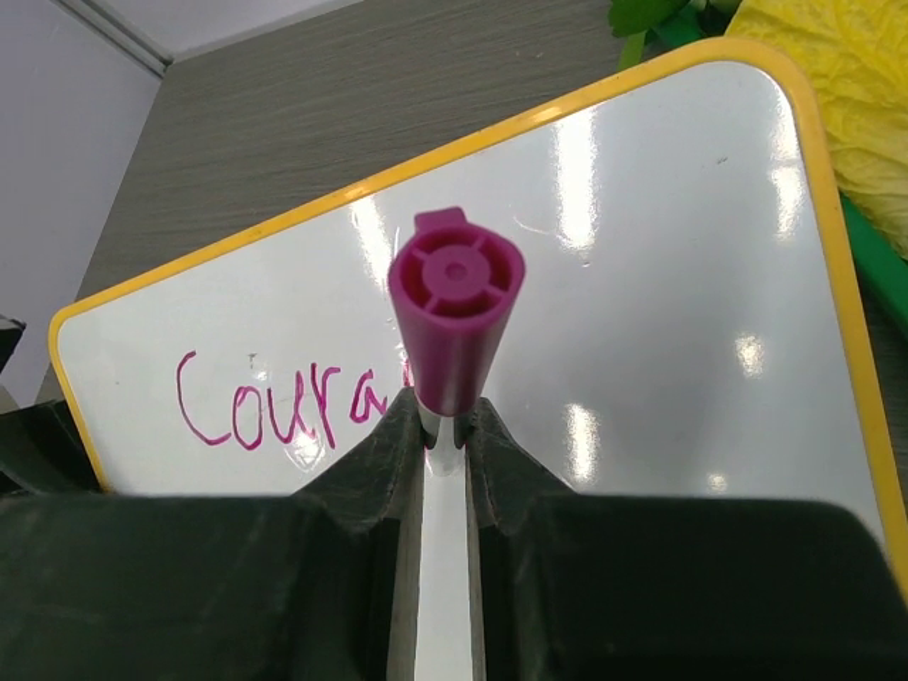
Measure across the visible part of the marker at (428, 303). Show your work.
Actual size ~ 1.4 cm
Opposite edges: (387, 288), (503, 332)
Size in the image = sqrt((503 - 387)**2 + (332 - 288)**2) = 124 px
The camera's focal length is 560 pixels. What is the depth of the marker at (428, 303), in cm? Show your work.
Depth = focal length * actual size / size in the image = 560 * 1.4 / 124 = 6.3 cm
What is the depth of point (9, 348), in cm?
29.3
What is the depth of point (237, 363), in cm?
23.3
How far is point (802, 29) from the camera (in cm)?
19.5
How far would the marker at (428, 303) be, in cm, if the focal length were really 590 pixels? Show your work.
Depth = focal length * actual size / size in the image = 590 * 1.4 / 124 = 6.7 cm
